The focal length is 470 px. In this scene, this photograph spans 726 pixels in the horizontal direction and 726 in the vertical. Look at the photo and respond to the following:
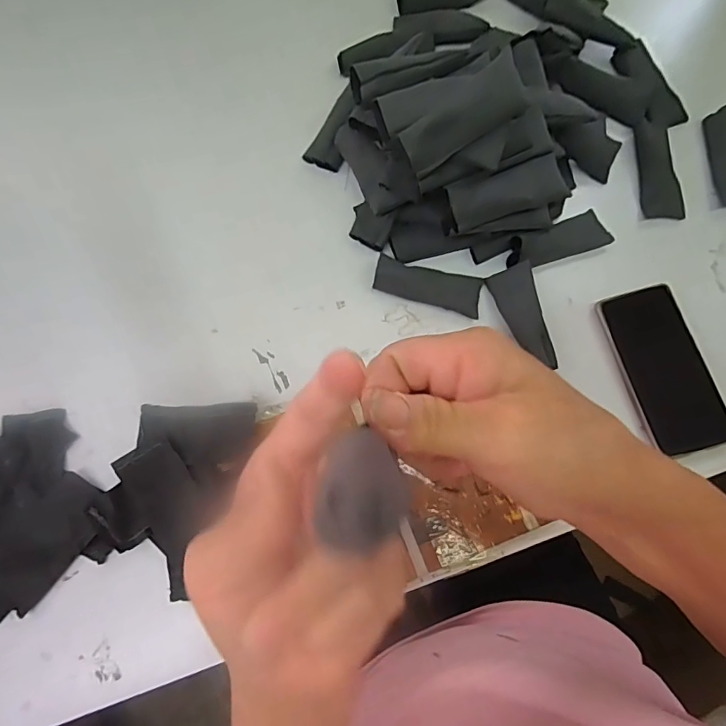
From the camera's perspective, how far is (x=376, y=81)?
445 millimetres

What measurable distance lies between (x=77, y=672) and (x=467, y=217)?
0.514m

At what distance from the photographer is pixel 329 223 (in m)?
0.500

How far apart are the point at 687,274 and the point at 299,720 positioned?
0.521 metres

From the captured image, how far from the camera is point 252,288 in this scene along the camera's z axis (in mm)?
479

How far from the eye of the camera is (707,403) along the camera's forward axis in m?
0.444

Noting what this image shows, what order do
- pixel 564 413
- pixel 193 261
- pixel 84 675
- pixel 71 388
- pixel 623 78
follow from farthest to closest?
1. pixel 623 78
2. pixel 193 261
3. pixel 71 388
4. pixel 84 675
5. pixel 564 413

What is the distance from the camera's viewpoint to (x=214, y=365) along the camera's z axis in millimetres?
449

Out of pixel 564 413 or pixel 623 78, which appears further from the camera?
pixel 623 78

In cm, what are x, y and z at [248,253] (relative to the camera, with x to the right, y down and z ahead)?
(-11.8, -10.9, 49.2)

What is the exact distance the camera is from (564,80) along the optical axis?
0.528m

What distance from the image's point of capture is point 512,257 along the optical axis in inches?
18.93

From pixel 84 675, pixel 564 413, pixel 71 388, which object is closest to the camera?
pixel 564 413

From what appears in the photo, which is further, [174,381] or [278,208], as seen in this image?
[278,208]

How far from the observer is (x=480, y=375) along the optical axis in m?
0.175

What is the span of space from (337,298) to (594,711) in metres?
0.379

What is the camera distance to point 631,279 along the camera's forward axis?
1.588 feet

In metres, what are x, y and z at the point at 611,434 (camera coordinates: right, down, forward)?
(0.089, 0.027, 0.168)

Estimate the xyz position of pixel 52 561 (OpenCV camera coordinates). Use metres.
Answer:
(-0.274, 0.177, 0.389)

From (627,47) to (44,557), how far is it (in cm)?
77.5

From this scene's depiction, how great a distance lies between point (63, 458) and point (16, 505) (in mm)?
53

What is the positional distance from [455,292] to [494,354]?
0.305m
